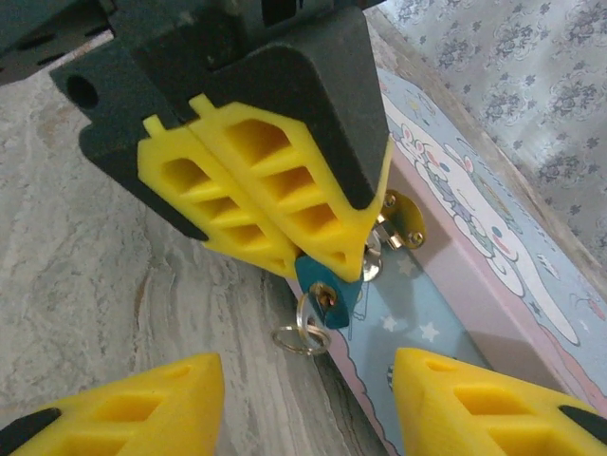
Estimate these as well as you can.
Prompt: What do the fingertips have to move, sideways, up/down and forward/back, to reach the gold clasp located at (403, 220) in cm?
Response: Right: 3.2cm / up: 2.0cm / forward: 4.5cm

